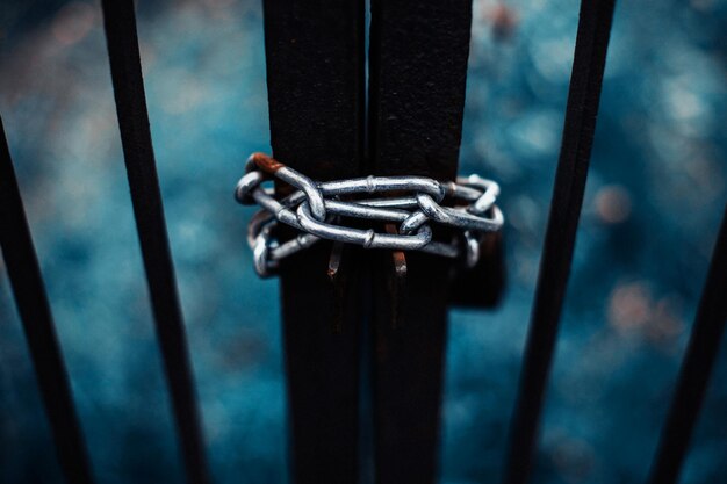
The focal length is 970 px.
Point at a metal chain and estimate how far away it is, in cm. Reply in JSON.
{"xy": [344, 202], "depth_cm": 43.0}
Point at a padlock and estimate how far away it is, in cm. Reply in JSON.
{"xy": [480, 274], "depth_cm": 54.9}
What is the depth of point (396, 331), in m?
0.505
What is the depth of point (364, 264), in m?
0.494
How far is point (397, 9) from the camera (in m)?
0.432
